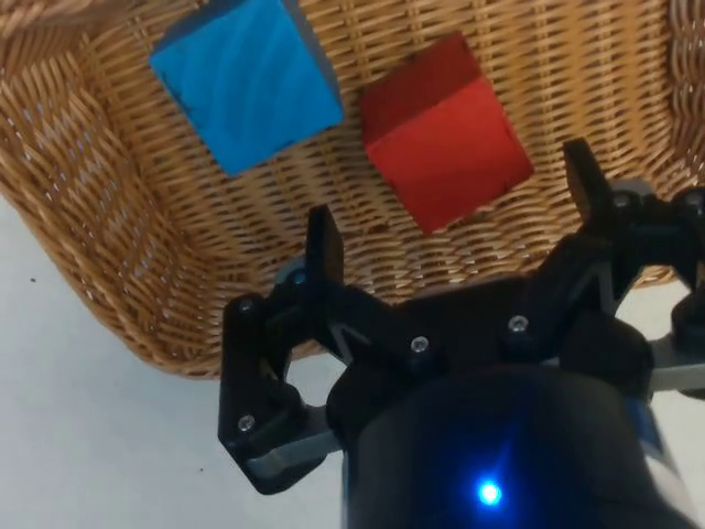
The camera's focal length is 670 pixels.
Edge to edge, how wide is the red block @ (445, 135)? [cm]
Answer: 4.9 centimetres
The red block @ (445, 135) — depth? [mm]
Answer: 246 millimetres
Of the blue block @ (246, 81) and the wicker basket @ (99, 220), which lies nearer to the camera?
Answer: the blue block
